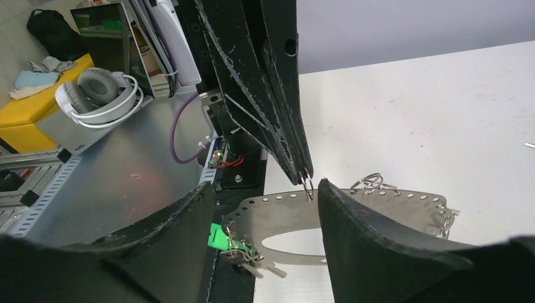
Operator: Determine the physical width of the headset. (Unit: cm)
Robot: 19 centimetres
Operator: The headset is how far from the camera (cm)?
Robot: 74 centimetres
